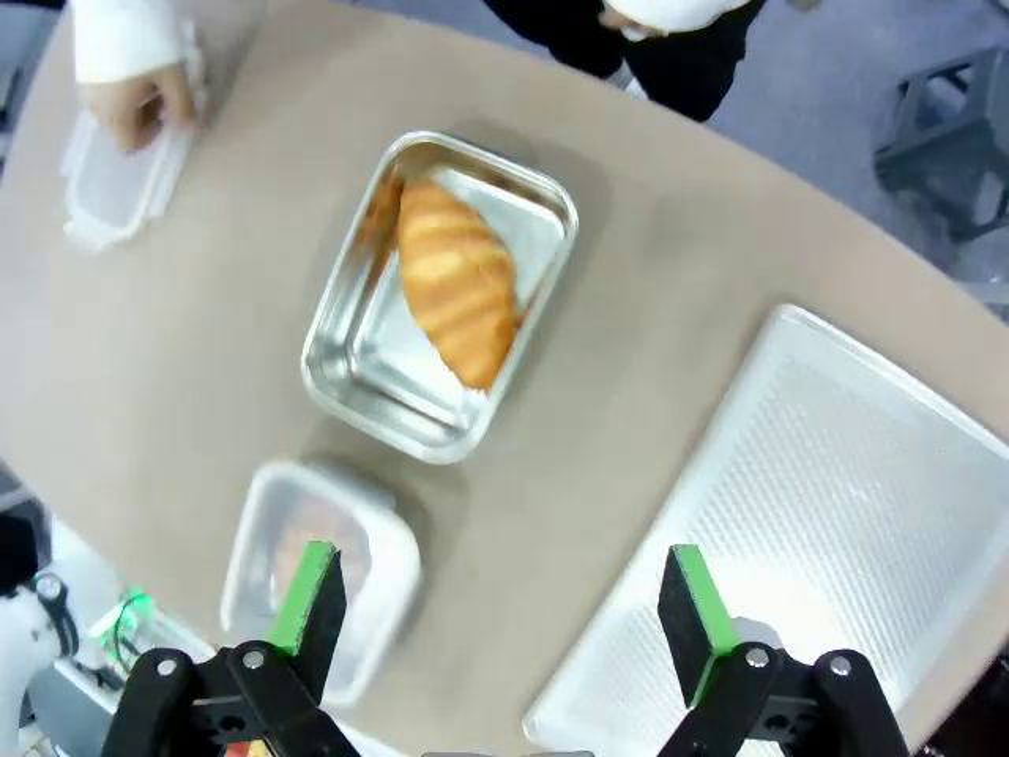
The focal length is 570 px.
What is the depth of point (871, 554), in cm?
36.7
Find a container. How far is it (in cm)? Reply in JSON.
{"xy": [372, 369], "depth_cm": 40.5}
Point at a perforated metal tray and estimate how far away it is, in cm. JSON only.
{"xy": [839, 495], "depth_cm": 36.5}
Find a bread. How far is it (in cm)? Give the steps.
Position in the image: (457, 272)
Opposite edges: (451, 194), (467, 386)
Size in the image = √((467 − 451)² + (386 − 194)²) = 193 px
Real size ≈ 12.3 cm
Depth = focal length × real size / size in the image = 570 × 12.3 / 193 = 36.3 cm
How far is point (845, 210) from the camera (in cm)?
32.9
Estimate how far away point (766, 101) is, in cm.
109.2
